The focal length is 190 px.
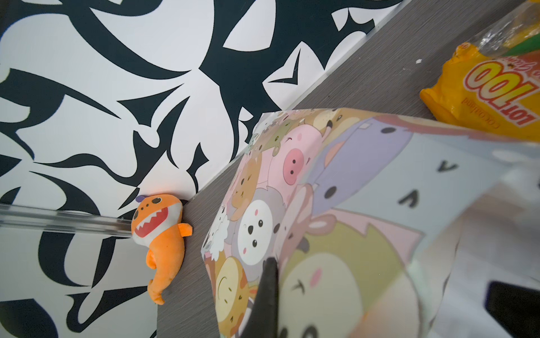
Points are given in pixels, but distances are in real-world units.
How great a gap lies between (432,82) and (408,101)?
36 millimetres

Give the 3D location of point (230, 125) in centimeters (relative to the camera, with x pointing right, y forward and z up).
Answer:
(-10.9, 43.9, 8.0)

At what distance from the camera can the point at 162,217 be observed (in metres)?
0.455

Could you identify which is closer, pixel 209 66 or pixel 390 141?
pixel 390 141

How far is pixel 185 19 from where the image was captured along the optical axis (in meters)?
0.286

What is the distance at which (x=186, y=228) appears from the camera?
470 millimetres

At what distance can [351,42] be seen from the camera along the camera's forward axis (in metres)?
0.390

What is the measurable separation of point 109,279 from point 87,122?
376 millimetres

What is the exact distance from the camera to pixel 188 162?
0.476 metres

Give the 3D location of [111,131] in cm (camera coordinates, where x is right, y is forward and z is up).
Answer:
(-32.2, 36.5, 5.4)

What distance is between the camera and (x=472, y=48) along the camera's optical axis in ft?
0.677

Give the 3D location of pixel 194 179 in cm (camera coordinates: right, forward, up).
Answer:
(-22.8, 52.3, -4.5)

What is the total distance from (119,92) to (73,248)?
0.401 metres

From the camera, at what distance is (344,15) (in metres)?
0.351

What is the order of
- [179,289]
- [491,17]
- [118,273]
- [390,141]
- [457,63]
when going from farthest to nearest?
[118,273] > [179,289] > [491,17] > [457,63] > [390,141]

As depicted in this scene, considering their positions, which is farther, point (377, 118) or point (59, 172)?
point (59, 172)

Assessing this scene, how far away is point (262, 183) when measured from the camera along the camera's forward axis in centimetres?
16.2

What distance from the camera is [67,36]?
0.845 feet

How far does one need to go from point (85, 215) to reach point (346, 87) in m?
0.683

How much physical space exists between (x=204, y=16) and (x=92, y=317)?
624 millimetres

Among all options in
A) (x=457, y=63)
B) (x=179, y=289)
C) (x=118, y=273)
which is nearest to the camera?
(x=457, y=63)

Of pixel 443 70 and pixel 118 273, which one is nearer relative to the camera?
pixel 443 70

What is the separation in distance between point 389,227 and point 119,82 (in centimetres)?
41.9
